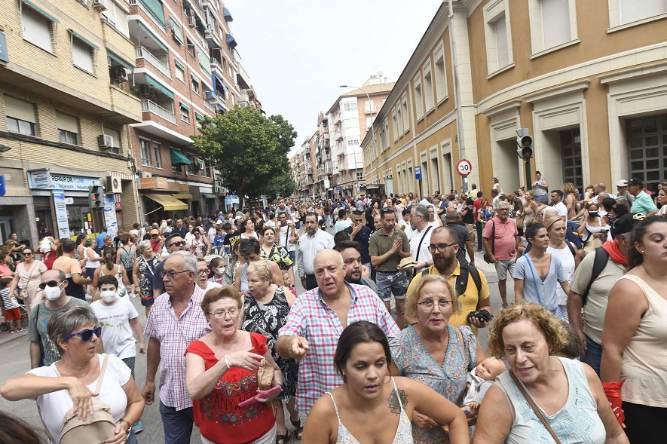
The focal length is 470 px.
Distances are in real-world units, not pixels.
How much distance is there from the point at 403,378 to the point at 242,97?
64.3 metres

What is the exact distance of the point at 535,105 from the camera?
16715 mm

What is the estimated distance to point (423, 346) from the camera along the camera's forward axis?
2.72 metres

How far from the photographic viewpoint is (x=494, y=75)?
61.3 ft

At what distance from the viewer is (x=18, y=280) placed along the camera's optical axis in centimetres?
930

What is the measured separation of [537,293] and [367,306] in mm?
2129

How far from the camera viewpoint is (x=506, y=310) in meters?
2.31

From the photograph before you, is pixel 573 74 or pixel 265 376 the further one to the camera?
pixel 573 74

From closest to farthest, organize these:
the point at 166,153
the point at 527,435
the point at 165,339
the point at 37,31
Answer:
the point at 527,435 → the point at 165,339 → the point at 37,31 → the point at 166,153

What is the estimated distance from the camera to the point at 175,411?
10.7 feet

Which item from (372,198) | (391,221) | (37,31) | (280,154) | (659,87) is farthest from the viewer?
(280,154)

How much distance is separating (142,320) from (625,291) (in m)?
9.37

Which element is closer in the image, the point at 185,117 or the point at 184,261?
the point at 184,261

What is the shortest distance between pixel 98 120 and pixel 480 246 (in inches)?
703

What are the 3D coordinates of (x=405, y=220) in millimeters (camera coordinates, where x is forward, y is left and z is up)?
(12903, -1969, 36)

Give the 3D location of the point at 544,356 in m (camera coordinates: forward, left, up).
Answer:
(2.15, -0.98, -0.62)

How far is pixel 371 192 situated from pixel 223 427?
39.5m

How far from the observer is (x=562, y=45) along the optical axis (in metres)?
15.4

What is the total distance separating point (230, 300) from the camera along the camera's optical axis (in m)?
3.03

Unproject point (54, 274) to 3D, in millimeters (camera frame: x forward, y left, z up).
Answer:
(4436, 2605, -495)

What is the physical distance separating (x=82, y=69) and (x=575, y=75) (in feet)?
60.5

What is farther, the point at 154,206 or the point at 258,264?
the point at 154,206

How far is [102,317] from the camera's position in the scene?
4672 mm
